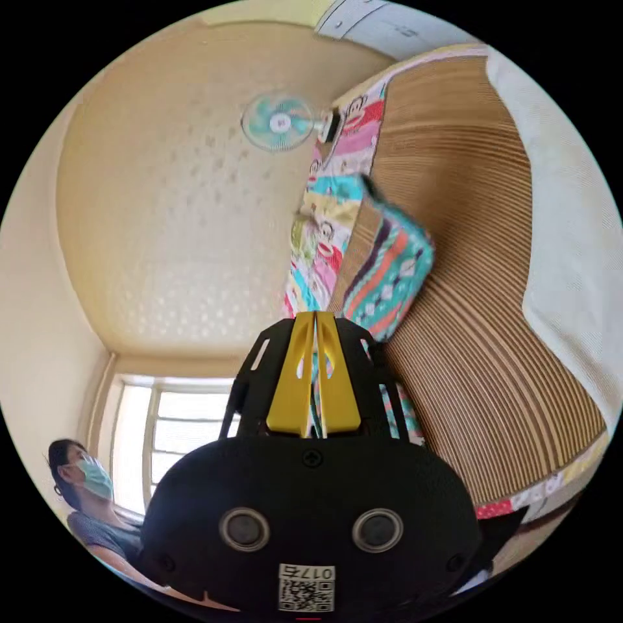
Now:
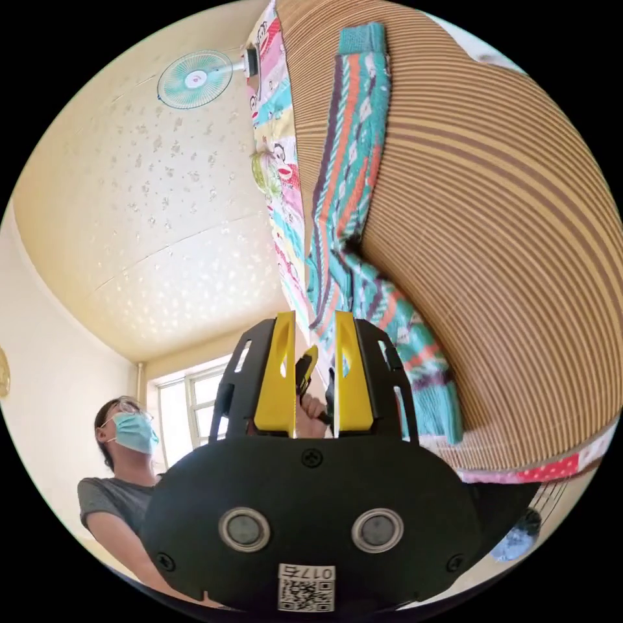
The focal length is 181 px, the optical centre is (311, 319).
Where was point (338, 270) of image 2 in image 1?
hidden
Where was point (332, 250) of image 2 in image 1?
hidden
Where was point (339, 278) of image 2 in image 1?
hidden
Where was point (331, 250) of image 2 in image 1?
hidden
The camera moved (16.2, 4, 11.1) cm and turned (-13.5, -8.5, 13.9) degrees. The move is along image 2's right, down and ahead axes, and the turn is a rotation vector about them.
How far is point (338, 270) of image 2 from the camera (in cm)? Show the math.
Match in image 1: hidden, so can't triangulate
Depth ≈ 33.3 cm
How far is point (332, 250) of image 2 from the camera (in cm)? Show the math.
Match in image 1: hidden, so can't triangulate
Depth ≈ 32.8 cm
